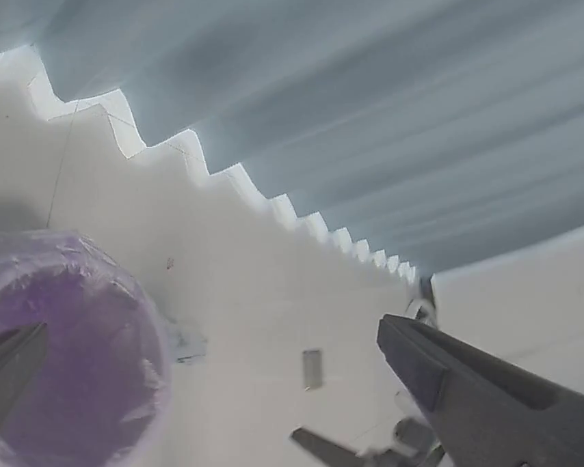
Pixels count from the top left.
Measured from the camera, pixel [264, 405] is 87 cm away.
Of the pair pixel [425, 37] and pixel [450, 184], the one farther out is pixel [450, 184].
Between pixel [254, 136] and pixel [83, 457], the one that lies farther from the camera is pixel [254, 136].
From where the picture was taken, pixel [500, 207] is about 129 cm away.
